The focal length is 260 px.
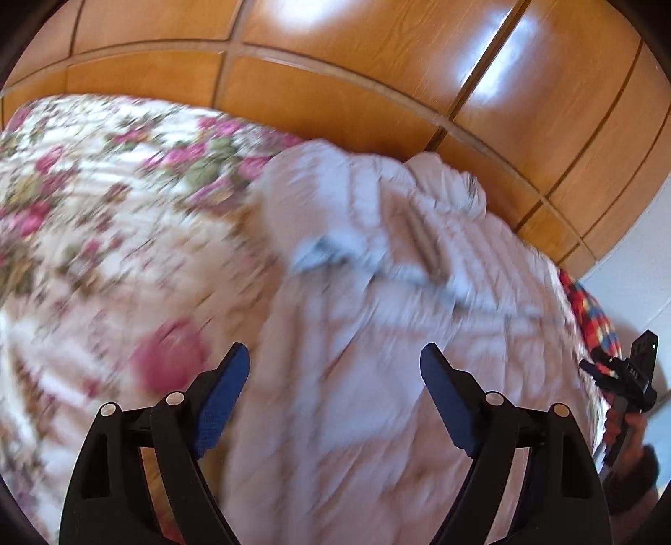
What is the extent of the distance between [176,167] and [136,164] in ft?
0.19

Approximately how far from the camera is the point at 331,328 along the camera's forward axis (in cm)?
17.9

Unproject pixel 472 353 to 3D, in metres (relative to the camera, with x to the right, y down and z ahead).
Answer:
(0.133, 0.070, 0.217)

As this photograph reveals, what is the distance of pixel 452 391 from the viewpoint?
78 mm

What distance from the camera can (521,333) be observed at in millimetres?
266

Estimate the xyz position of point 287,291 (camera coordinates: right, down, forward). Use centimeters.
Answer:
(-3.6, 0.8, 20.1)

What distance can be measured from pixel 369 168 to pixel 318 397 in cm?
27.6

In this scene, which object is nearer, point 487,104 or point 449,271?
point 449,271

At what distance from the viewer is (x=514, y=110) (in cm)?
34.6

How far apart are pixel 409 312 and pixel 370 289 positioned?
0.04 meters

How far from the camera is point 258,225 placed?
0.25m

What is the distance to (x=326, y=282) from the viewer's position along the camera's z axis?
0.670 feet

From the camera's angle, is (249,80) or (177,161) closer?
(177,161)

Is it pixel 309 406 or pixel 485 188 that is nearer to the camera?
pixel 309 406

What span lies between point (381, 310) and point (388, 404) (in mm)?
75

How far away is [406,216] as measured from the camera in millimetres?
268

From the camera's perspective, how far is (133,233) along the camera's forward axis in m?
0.19
